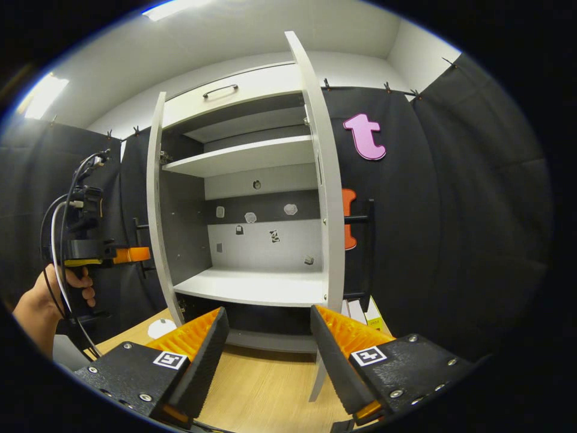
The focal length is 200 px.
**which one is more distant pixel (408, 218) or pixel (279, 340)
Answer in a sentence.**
Seen from the camera, of pixel (408, 218) and pixel (279, 340) the further one is pixel (408, 218).

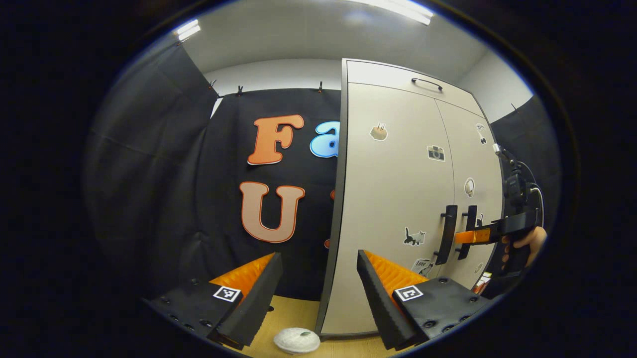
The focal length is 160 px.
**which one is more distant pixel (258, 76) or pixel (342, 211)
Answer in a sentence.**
Seen from the camera, of pixel (258, 76) and pixel (342, 211) the further one is pixel (258, 76).

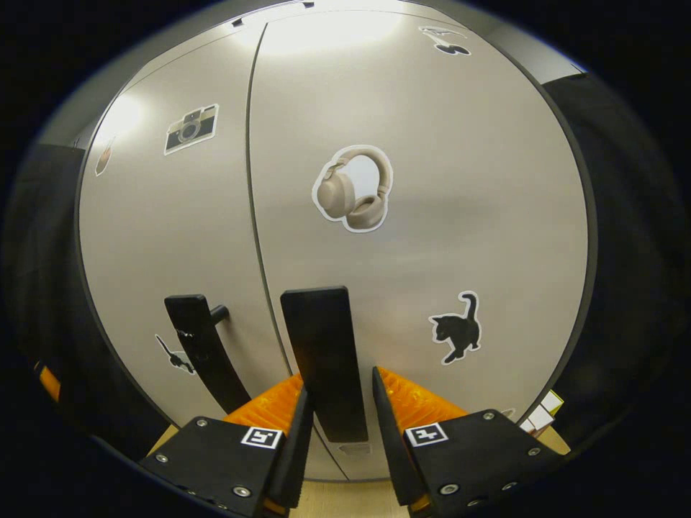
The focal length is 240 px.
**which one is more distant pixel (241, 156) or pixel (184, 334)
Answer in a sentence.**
Seen from the camera, of pixel (241, 156) and pixel (184, 334) the further one is pixel (241, 156).

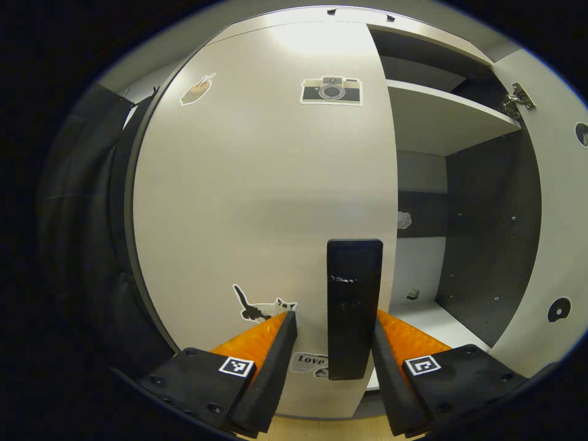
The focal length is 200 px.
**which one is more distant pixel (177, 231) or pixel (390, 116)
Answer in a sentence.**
Seen from the camera, of pixel (177, 231) and pixel (390, 116) the further one is pixel (177, 231).

